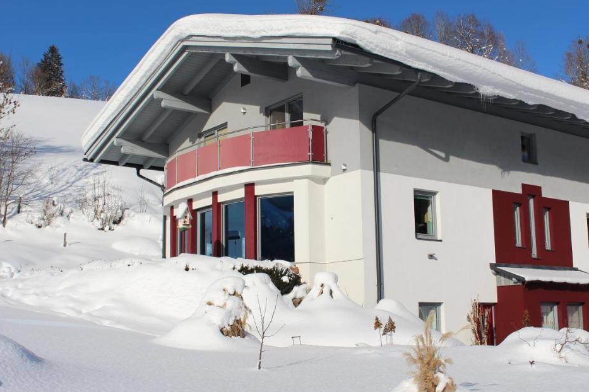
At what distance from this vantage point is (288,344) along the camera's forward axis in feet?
36.1

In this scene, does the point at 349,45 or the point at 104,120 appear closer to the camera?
the point at 349,45

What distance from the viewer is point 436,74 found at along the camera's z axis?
1475 centimetres

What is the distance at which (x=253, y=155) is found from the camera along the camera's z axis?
1697cm

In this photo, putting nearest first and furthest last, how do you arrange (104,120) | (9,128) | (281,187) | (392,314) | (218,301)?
(218,301)
(392,314)
(281,187)
(104,120)
(9,128)

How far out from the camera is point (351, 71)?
15.3 meters

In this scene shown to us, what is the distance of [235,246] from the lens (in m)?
18.0

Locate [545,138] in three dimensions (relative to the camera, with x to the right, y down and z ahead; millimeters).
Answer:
(7248, -1653, 20029)

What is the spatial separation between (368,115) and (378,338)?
586 centimetres

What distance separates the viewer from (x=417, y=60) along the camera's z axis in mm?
13886

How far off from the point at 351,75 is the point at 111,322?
7.27 m

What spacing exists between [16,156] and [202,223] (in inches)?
975

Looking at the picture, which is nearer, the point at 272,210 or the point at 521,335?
the point at 521,335

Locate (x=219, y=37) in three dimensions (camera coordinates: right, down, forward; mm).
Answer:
(-1675, -3545, 15672)

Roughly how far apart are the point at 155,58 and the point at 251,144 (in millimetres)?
3361

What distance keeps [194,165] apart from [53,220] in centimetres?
1782

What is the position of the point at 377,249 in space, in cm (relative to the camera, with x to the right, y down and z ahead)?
(181, 118, 1522)

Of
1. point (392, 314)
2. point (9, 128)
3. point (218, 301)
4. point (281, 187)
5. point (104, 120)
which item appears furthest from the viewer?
point (9, 128)

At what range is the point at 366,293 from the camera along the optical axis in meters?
14.9

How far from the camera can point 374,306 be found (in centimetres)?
1488

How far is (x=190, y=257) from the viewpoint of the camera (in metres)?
15.6

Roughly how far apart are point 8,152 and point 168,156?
20.0 meters

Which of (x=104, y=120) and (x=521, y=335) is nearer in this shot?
(x=521, y=335)
